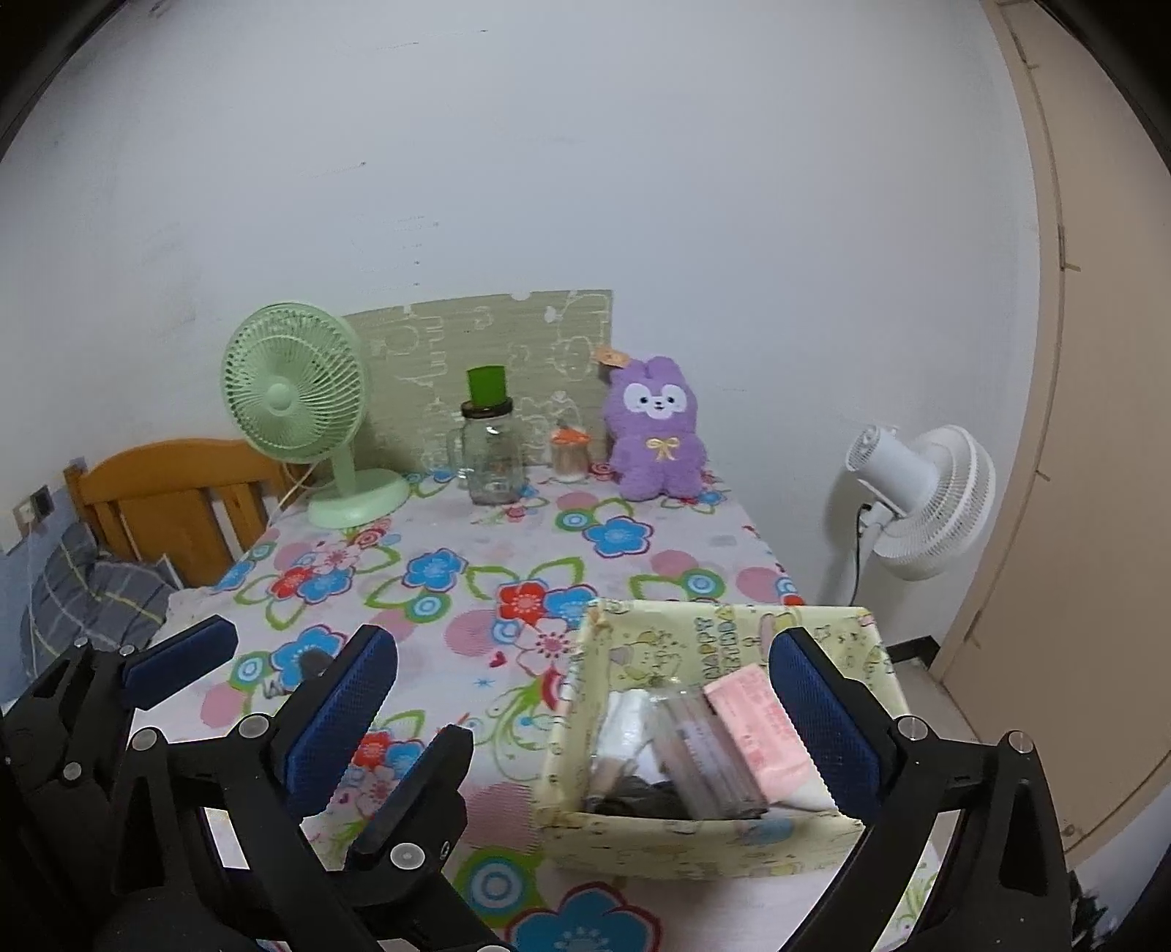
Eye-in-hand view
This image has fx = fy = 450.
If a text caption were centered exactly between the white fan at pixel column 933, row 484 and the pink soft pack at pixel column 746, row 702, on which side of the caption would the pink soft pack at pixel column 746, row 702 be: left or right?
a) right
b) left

b

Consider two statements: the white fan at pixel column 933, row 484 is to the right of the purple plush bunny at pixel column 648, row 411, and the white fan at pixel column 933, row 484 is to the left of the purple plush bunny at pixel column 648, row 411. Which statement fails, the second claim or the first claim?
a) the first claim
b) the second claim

b

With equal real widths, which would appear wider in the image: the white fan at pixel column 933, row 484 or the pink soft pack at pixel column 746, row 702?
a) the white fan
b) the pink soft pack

b

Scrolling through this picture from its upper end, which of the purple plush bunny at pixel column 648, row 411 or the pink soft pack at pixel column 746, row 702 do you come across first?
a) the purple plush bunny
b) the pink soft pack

a

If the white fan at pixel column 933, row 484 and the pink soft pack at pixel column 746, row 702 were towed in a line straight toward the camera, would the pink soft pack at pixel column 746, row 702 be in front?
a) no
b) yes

b

